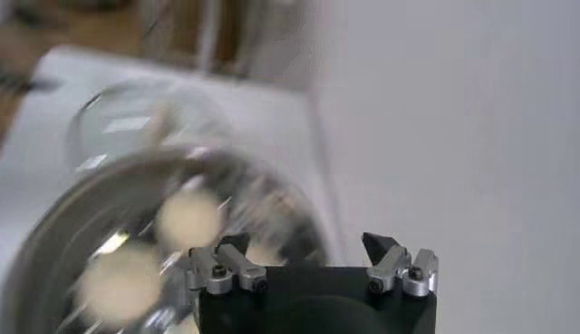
The z-distance from the camera to the lid at x=136, y=123 is 57.7 centimetres.
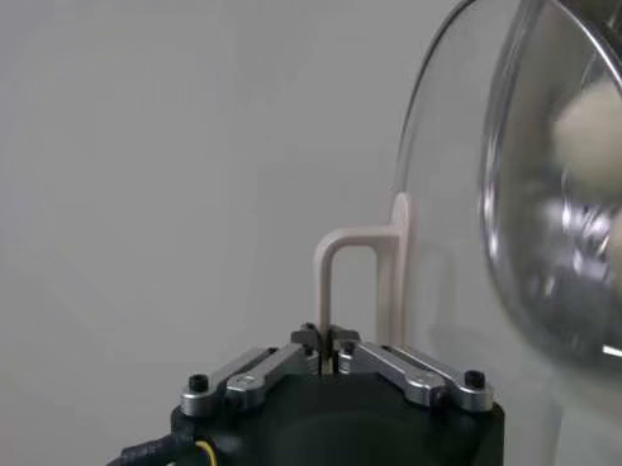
The z-distance from the camera to the point at x=52, y=199 is 53.2 centimetres.
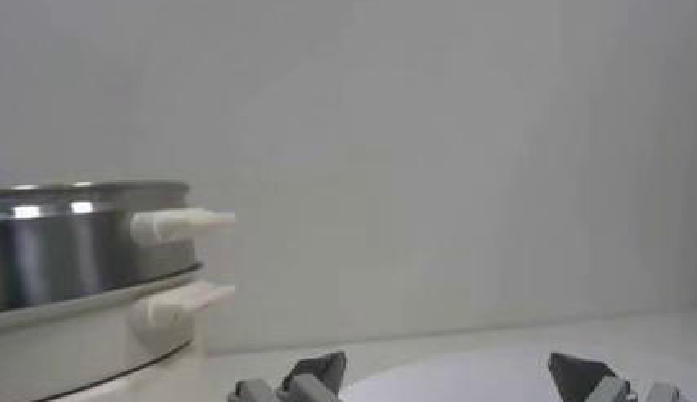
The z-distance from the camera to the point at x=374, y=48 is 70.8 centimetres.
